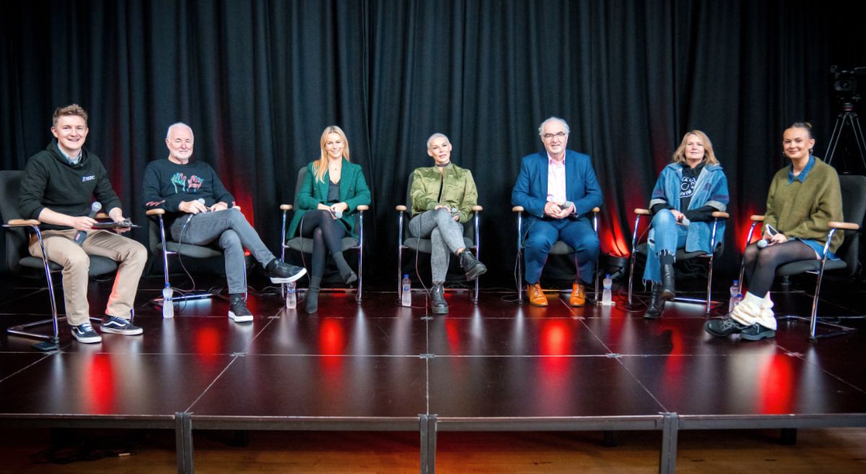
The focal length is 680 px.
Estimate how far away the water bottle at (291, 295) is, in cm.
431.2
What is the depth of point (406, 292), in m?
4.434
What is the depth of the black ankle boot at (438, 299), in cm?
426.2
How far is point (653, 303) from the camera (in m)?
4.098
